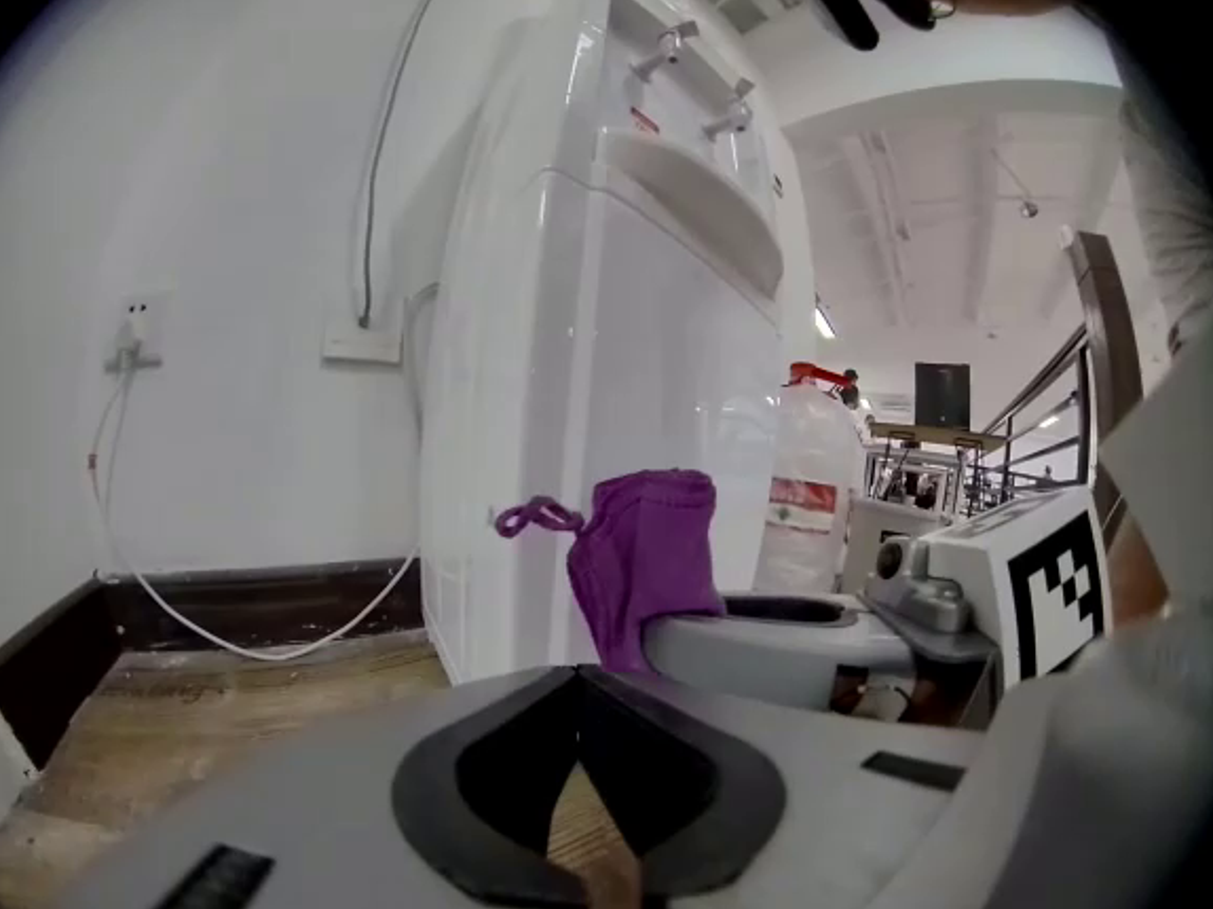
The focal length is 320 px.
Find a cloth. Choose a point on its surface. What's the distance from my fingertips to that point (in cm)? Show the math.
Where the fingertips would meet: pixel (594, 649), depth ≈ 11.0 cm
Cloth: pixel (641, 561), depth ≈ 11.7 cm
Forward = object depth - fingertip depth = 11.7 - 11.0 = 0.7 cm
Right of the fingertips ≈ 1.8 cm
Down from the fingertips ≈ -3.1 cm
Total distance = √(forward² + right² + down²) = √(0.7² + 1.8² + (-3.1)²) = 3.7 cm
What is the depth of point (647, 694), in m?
0.082
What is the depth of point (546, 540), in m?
0.156
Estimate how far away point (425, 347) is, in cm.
34.8
